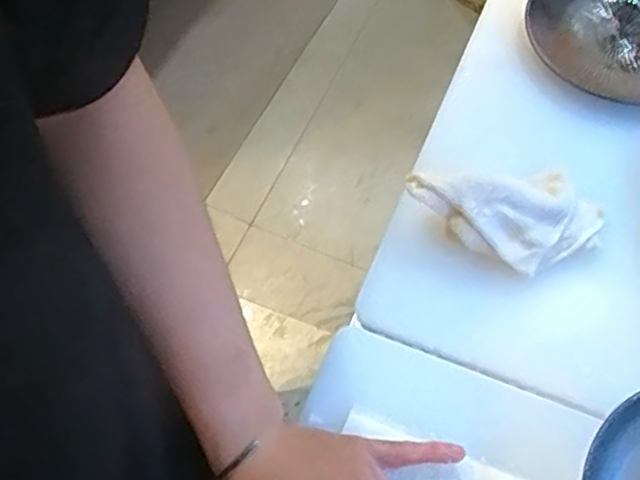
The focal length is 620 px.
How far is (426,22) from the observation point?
1.748m

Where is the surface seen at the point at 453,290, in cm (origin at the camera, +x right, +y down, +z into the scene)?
(11.2, 4.2, 51.2)

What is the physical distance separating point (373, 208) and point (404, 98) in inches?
13.40

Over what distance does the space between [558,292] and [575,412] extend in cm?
10.0

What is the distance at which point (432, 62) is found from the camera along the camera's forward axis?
66.03 inches

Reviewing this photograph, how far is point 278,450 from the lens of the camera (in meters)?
0.414

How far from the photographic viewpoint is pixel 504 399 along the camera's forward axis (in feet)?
1.552

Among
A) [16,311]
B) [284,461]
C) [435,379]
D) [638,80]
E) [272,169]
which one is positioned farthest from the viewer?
[272,169]

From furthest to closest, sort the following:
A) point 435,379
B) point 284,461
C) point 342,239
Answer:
point 342,239, point 435,379, point 284,461

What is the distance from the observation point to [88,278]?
1.158ft

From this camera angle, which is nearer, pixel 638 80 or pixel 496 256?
pixel 496 256

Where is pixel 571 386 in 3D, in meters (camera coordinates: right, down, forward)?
(0.198, 0.115, 0.473)

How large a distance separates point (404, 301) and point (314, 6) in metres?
1.637

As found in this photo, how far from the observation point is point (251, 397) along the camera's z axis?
41.9cm

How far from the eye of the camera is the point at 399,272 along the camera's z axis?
520mm

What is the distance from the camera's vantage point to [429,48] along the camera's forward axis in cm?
169.6

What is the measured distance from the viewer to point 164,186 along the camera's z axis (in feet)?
1.296

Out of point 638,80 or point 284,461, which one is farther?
point 638,80

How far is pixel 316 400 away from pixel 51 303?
0.724 ft

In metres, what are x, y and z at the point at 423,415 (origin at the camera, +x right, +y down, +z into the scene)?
(0.081, 0.134, 0.477)

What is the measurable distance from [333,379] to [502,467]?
0.468 feet

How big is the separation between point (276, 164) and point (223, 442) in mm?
1379

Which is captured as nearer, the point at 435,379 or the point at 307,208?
the point at 435,379
